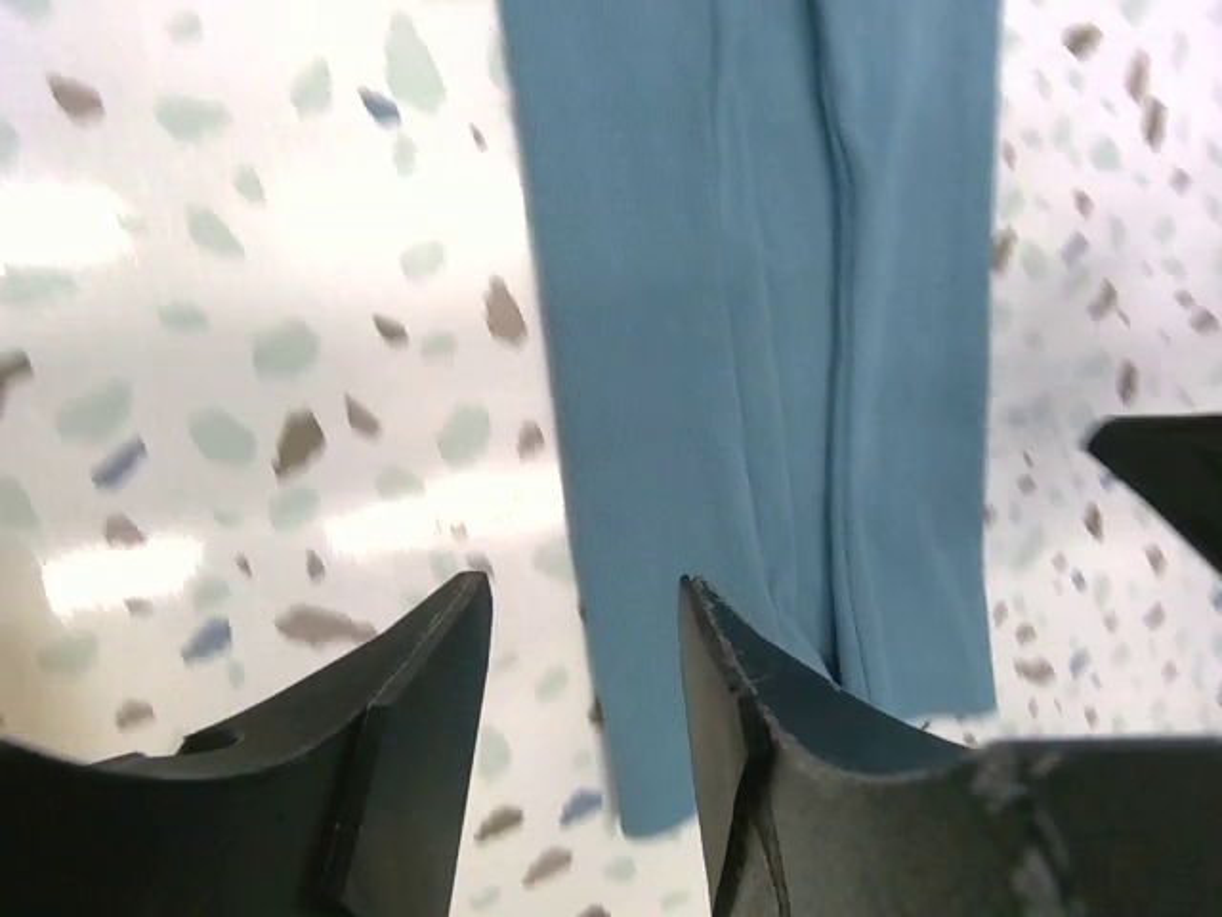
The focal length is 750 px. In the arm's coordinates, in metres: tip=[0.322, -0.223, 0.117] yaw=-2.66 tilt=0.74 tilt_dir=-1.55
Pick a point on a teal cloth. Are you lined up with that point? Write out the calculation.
Teal cloth: pixel (760, 176)
Going straight down, the gripper lands at: (471, 482)
Offset right in the picture ≈ 0.105 m
Offset up in the picture ≈ 0.103 m
Picture right, in the arm's axes = (cos(yaw), sin(yaw)) = (cos(-2.66), sin(-2.66)) = (-0.886, -0.463)
Picture up, in the arm's axes = (-sin(yaw), cos(yaw)) = (0.463, -0.886)
Move = offset right * picture right + offset up * picture up = 0.105 * (-0.886, -0.463) + 0.103 * (0.463, -0.886) = (-0.045, -0.140) m
Target = tip + move = (0.322, -0.223) + (-0.045, -0.140) = (0.277, -0.363) m
Distance to move = sqrt((-0.045)^2 + (-0.140)^2) = 0.147 m
Lined up (within 0.02 m)? 0.147 >= 0.02, so no
